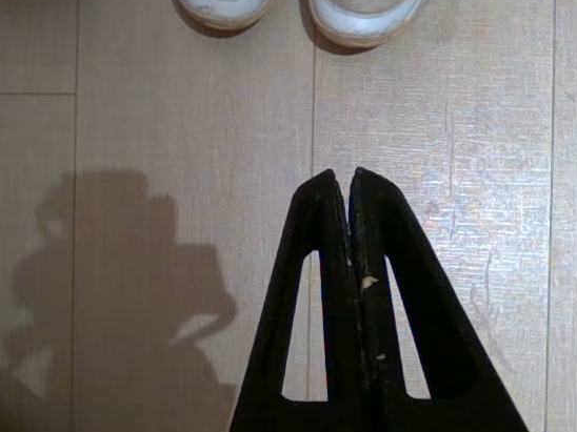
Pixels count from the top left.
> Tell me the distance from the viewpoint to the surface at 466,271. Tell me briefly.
The depth is 58.1 centimetres.
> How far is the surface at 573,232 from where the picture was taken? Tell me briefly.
Close to 57.9 centimetres.
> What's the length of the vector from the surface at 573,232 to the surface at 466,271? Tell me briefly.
About 9.7 centimetres.
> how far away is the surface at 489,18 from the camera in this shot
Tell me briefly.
It's 57.4 centimetres away.
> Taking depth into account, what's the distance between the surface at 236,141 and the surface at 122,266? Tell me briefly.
The distance is about 14.7 centimetres.
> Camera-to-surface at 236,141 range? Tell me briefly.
Estimated at 58.4 centimetres.
